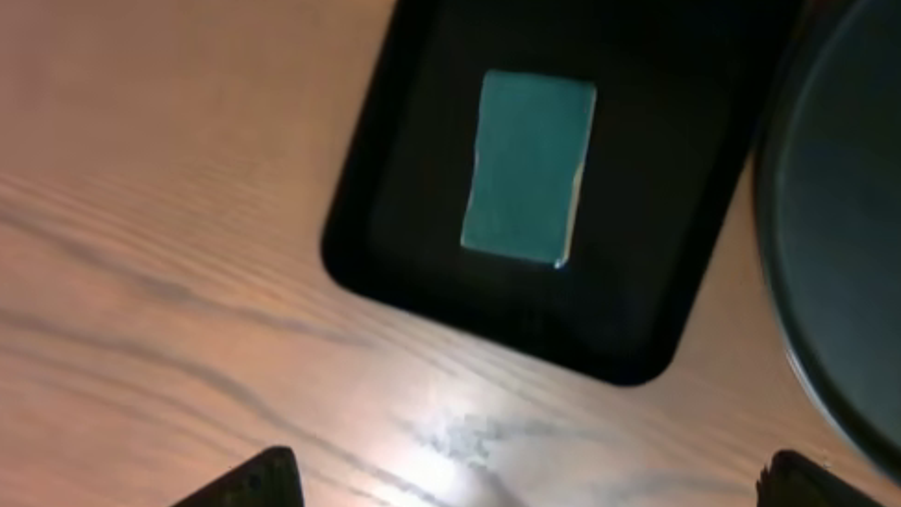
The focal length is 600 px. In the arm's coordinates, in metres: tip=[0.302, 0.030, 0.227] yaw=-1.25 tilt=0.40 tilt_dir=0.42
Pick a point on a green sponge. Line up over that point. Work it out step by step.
Green sponge: pixel (528, 171)
Spot straight below the gripper: (547, 308)
Offset right in the image ≈ -0.011 m
Offset up in the image ≈ 0.074 m
Image right, in the arm's axes = (cos(yaw), sin(yaw)) = (cos(-1.25), sin(-1.25)) = (0.315, -0.949)
Image up, in the arm's axes = (-sin(yaw), cos(yaw)) = (0.949, 0.315)
Move = offset right · image right + offset up · image up = -0.011 · (0.315, -0.949) + 0.074 · (0.949, 0.315) = (0.067, 0.034) m
Target = tip + move = (0.302, 0.030) + (0.067, 0.034) = (0.369, 0.064) m
Length of the move = √(0.067² + 0.034²) = 0.075 m
Lined up to begin with (within 0.02 m)? 0.075 ≥ 0.02, so no
